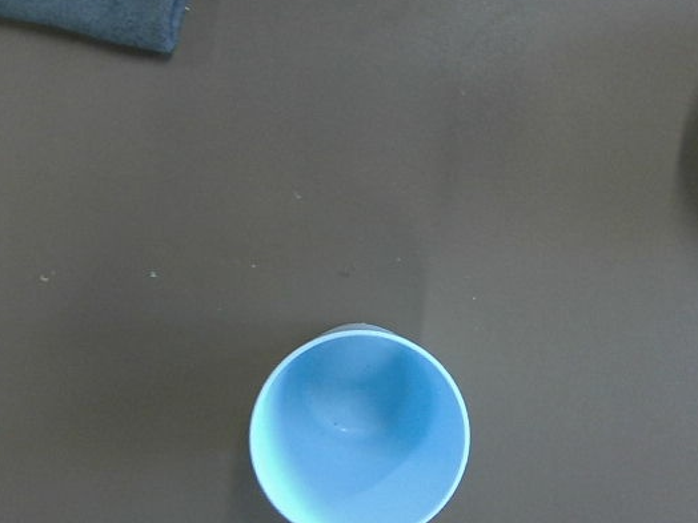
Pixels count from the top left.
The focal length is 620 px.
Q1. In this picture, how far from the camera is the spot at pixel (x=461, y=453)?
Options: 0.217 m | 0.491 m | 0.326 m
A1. 0.217 m

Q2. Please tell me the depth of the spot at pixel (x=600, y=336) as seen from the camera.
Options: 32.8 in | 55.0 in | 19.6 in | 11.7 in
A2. 11.7 in

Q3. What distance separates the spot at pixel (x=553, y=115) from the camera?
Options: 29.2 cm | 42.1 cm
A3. 29.2 cm

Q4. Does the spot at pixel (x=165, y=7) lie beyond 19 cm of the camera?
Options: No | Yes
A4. Yes

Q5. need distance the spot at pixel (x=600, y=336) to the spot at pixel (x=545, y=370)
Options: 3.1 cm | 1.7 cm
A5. 3.1 cm

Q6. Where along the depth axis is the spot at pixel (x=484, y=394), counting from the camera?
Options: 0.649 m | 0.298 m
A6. 0.298 m

